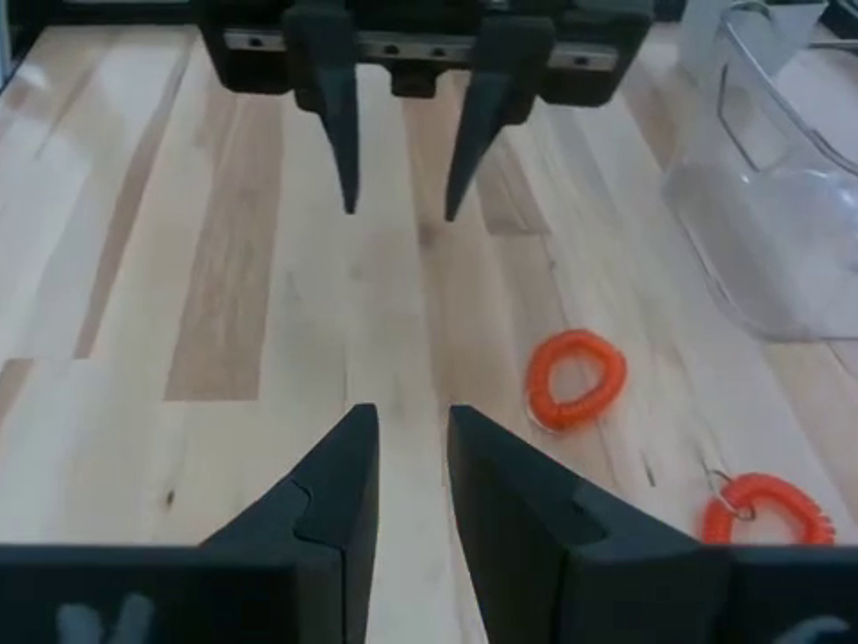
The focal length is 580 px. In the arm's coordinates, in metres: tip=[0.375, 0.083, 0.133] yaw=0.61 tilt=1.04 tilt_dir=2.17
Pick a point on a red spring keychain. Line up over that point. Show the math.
Red spring keychain: at (556, 414)
Going straight down, the gripper lands at: (379, 615)
Offset right in the picture ≈ 0.084 m
Offset up in the picture ≈ 0.085 m
Picture right, in the arm's axes = (cos(yaw), sin(yaw)) = (cos(0.61), sin(0.61)) = (0.820, 0.573)
Picture up, in the arm's axes = (-sin(yaw), cos(yaw)) = (-0.573, 0.820)
Move = offset right * picture right + offset up * picture up = 0.084 * (0.820, 0.573) + 0.085 * (-0.573, 0.820) = (0.020, 0.118) m
Target = tip + move = (0.375, 0.083) + (0.020, 0.118) = (0.395, 0.201) m
Length of the move = sqrt(0.020^2 + 0.118^2) = 0.120 m
Lined up to begin with (within 0.02 m)? 0.120 >= 0.02, so no
